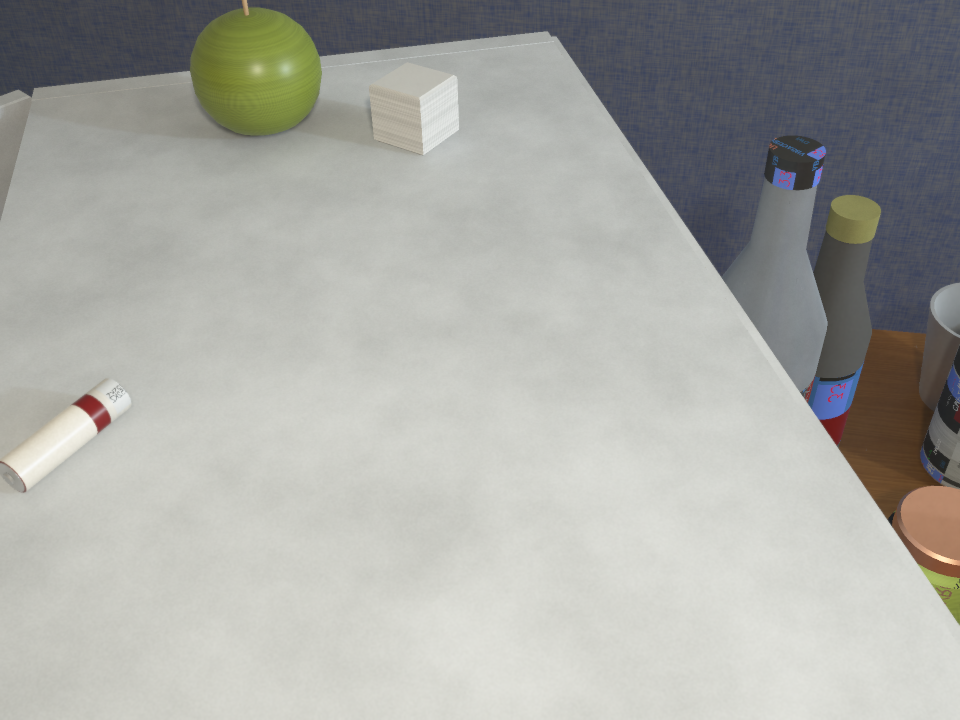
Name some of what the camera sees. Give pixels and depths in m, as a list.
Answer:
- battery (64, 435): 0.360 m

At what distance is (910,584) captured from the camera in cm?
31.8

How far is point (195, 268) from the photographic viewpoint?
18.00 inches

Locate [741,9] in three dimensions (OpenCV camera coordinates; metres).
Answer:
(0.274, -0.368, 1.062)

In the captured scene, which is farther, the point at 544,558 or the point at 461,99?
the point at 461,99

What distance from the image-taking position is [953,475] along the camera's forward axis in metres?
0.75

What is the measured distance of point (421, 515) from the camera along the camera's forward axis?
0.34m

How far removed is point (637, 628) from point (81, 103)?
17.94 inches

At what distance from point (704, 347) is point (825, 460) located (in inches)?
2.79

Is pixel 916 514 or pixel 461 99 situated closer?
pixel 461 99

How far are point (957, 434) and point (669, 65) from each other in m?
0.56

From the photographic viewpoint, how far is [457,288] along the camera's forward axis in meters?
0.44

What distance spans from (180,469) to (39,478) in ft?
0.16

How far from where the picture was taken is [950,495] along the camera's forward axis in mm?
627

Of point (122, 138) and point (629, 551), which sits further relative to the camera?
point (122, 138)

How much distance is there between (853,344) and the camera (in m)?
0.67

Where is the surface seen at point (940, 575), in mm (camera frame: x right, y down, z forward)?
(273, 128, 601)

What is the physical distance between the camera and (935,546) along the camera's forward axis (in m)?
0.60
